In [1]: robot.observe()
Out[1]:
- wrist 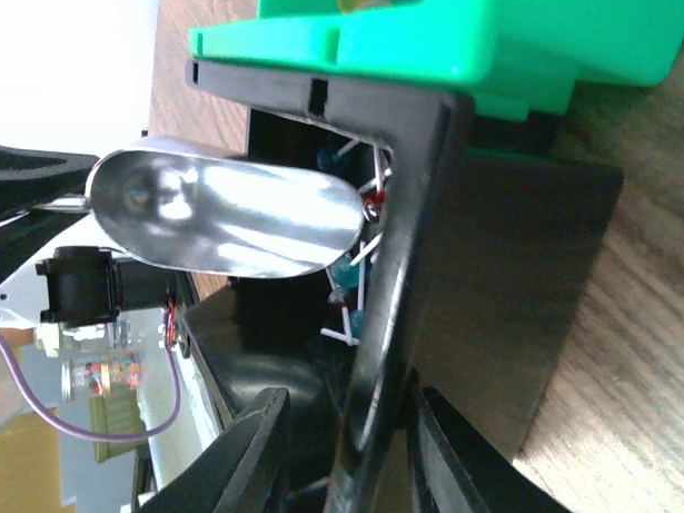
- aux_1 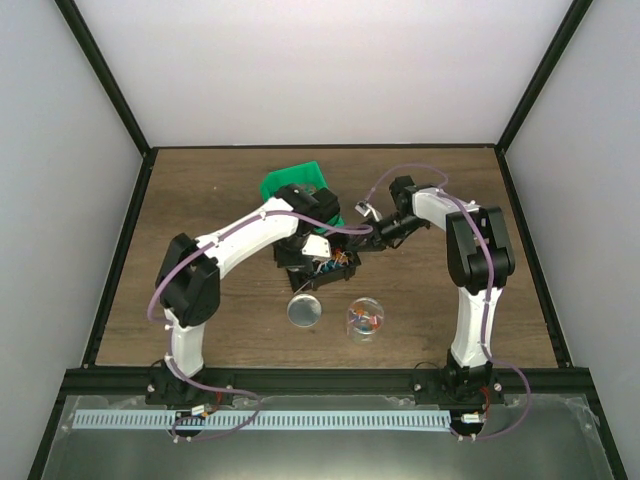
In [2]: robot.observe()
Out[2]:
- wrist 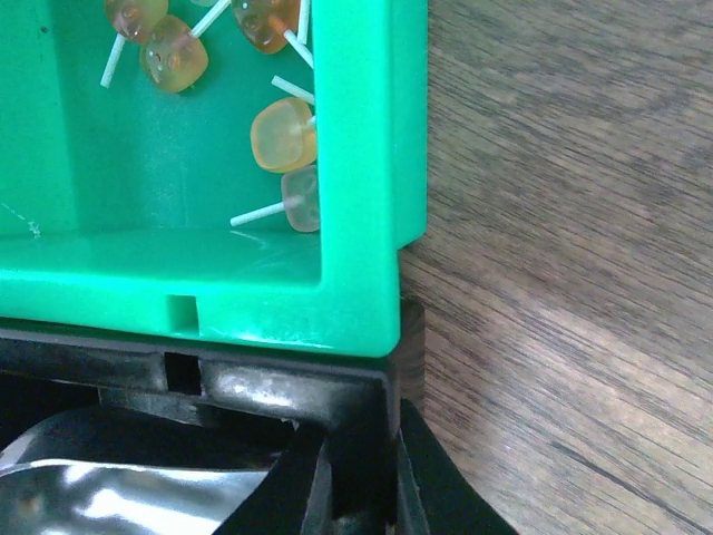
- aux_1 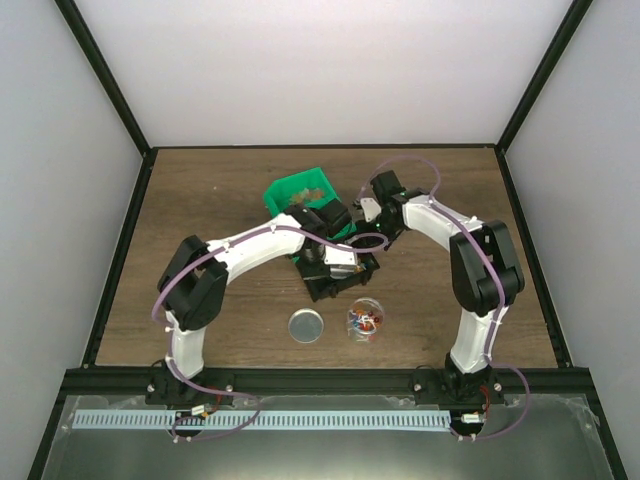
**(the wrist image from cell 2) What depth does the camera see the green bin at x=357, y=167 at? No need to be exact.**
Around 71 millimeters.

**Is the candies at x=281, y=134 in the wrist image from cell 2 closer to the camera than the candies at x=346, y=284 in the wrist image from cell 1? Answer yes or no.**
Yes.

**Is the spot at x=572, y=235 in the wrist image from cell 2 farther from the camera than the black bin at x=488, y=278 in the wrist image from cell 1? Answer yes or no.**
Yes.

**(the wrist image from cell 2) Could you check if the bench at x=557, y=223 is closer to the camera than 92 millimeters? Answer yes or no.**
No.

